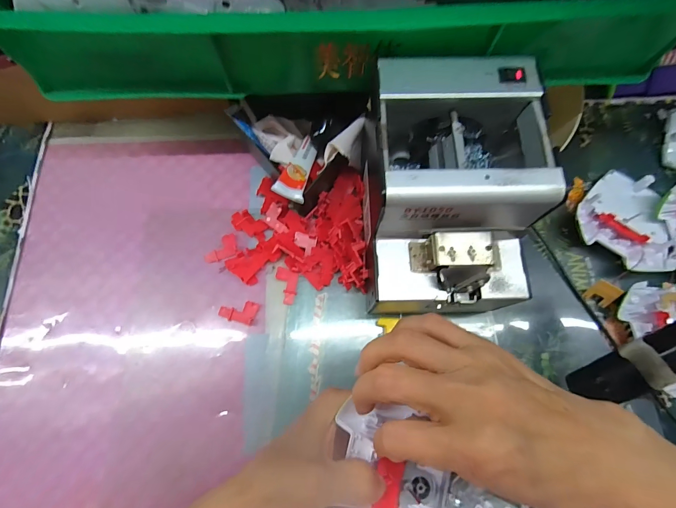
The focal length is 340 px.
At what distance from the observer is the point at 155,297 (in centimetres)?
34.7

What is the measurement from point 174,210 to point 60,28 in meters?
0.176

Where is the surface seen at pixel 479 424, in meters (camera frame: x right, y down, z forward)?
(0.059, 0.070, 0.139)

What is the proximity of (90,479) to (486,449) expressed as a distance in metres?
0.345

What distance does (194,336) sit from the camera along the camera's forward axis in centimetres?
33.6

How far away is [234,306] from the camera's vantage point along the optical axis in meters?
0.342

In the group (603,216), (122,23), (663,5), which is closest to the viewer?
(122,23)

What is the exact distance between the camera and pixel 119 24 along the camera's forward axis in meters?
0.246

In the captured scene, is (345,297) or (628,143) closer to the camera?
(345,297)

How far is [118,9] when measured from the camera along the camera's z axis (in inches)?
9.23

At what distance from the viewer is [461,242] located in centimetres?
25.6

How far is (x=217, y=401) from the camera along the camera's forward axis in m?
0.318

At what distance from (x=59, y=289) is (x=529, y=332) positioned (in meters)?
0.479

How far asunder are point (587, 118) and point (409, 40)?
11.67 inches

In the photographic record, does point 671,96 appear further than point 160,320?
Yes

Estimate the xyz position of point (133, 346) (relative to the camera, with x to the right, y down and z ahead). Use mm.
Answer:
(-202, 91, 333)

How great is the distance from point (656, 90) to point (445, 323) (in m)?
0.489

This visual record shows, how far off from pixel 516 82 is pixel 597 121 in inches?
9.65

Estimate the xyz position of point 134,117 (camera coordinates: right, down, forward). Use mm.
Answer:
(-254, -170, 420)

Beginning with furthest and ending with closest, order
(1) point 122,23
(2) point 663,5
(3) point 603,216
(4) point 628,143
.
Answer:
(4) point 628,143 → (3) point 603,216 → (2) point 663,5 → (1) point 122,23

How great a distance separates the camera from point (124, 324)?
340mm

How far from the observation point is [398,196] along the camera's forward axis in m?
0.225

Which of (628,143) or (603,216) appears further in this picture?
(628,143)
